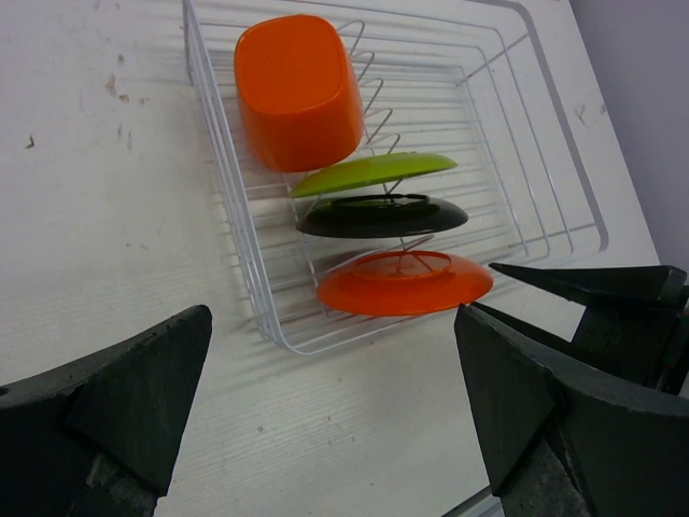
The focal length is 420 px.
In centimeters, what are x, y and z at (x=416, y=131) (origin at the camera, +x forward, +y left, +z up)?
(53.1, -8.2, 16.5)

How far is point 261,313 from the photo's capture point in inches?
14.55

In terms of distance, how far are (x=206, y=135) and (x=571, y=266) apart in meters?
0.526

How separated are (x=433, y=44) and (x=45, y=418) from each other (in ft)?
2.095

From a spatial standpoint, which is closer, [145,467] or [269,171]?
[145,467]

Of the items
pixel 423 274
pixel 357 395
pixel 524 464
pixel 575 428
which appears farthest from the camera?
pixel 357 395

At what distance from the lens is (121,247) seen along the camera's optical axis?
33.9 centimetres

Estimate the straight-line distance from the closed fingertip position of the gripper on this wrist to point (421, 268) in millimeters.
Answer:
210

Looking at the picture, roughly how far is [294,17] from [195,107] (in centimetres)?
13.5

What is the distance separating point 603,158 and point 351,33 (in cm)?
50.2

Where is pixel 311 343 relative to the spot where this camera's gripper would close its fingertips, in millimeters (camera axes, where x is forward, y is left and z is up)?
(248, 29, -52)

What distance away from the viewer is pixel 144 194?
1.172ft

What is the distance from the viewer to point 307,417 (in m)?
0.378

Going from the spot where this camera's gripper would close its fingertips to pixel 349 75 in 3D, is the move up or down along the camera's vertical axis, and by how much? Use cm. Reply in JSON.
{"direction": "up", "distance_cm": 16.8}

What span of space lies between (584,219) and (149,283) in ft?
2.056

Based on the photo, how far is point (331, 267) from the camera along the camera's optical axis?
1.387 feet

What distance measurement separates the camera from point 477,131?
1.935ft

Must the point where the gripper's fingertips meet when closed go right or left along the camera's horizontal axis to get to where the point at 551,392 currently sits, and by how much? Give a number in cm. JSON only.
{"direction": "right", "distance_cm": 4.4}

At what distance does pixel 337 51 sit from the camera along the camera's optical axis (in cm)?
32.0

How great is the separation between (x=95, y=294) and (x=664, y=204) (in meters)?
0.878

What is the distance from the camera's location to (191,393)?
0.134 meters

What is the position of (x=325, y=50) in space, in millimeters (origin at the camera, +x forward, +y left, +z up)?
(320, 20, 162)

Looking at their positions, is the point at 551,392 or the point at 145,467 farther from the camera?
the point at 145,467

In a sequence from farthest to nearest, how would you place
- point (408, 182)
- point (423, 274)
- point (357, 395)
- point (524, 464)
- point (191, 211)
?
point (408, 182)
point (357, 395)
point (191, 211)
point (423, 274)
point (524, 464)

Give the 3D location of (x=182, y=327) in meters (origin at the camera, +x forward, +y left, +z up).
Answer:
(0.128, 0.052, -0.020)

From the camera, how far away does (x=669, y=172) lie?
728mm

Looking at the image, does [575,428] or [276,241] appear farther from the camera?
[276,241]
